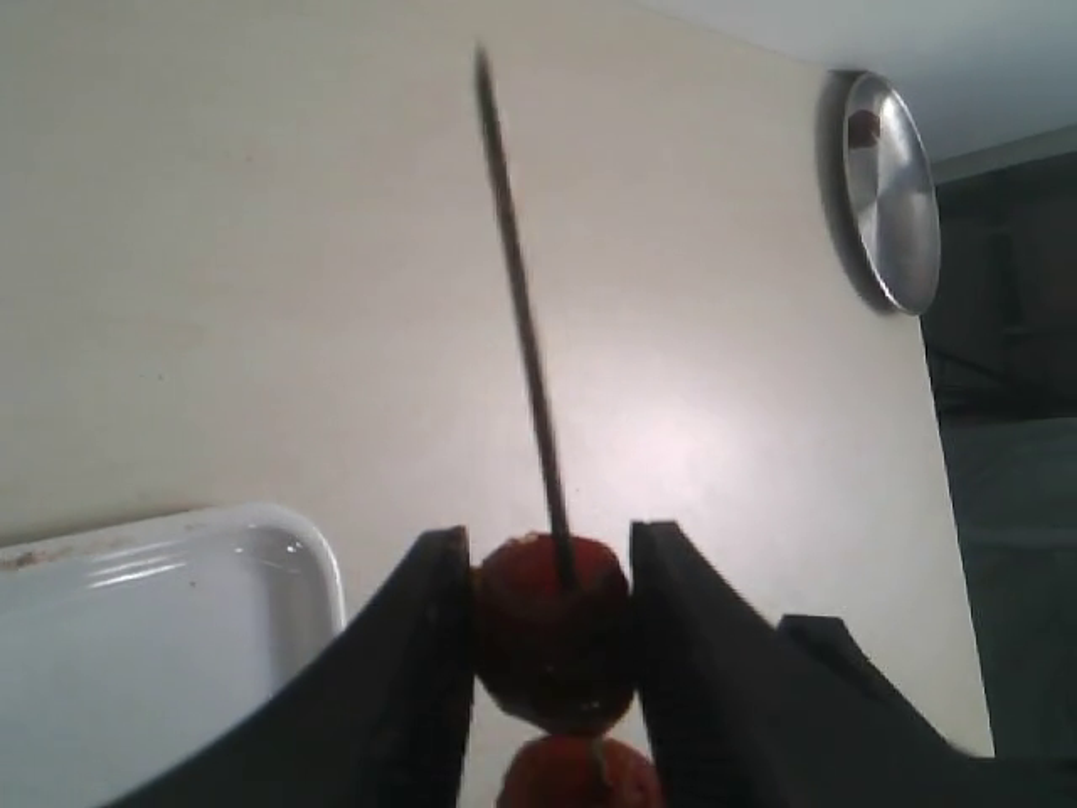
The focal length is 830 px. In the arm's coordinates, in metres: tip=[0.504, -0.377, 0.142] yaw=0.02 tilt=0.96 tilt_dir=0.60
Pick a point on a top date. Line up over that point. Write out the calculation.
Top date: pixel (556, 633)
Going straight down, the gripper lands at: (546, 587)
Gap right in the image: about -0.009 m
Gap up in the image: about -0.004 m
Image right, in the arm's axes = (cos(yaw), sin(yaw)) = (cos(0.02), sin(0.02)) = (1.000, 0.020)
Image up, in the arm's axes = (-sin(yaw), cos(yaw)) = (-0.020, 1.000)
Move = gap right * image right + gap up * image up = -0.009 * (1.000, 0.020) + (-0.004) * (-0.020, 1.000) = (-0.009, -0.004) m
Goal = tip + move = (0.504, -0.377) + (-0.009, -0.004) = (0.495, -0.381) m
Distance to move = sqrt((-0.009)^2 + (-0.004)^2) = 0.010 m
Lined up before the move (within 0.02 m)? 0.010 < 0.02, so yes
